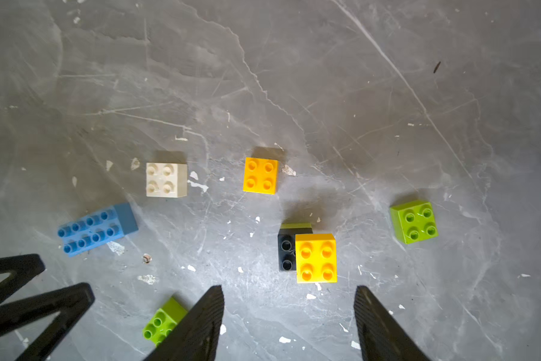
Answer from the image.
Pushing it away from the image centre, which direction does the white brick at (165,180) go: left or right?
A. right B. left
Answer: B. left
To push the white brick at (165,180) off the farther of the photo's left and right edges, which side of it do I poke, left or right?
A. left B. right
Answer: A. left
To put the long blue brick at (95,228) at the image centre by turning the camera, should the camera turn left or right?
A. right B. left
Answer: B. left
Suppose the long blue brick at (95,228) was accidentally set down in the single yellow brick at (260,175)'s spot. To return it, should it go right or left in this view?
A. right B. left
Answer: B. left
